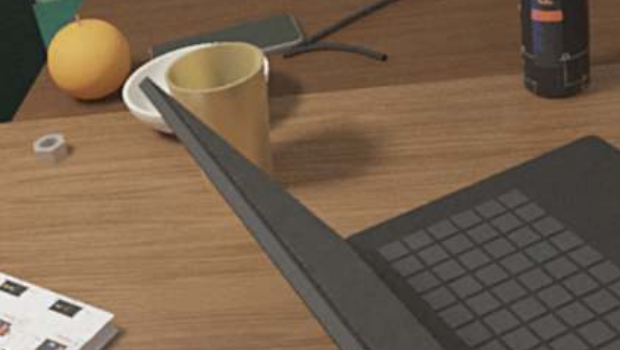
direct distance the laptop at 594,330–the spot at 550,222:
0.103 metres
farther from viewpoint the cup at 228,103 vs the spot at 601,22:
the spot at 601,22
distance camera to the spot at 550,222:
0.676 metres
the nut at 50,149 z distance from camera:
0.860 metres
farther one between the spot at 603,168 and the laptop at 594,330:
the spot at 603,168
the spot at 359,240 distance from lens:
0.693 metres
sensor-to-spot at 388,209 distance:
0.738 metres
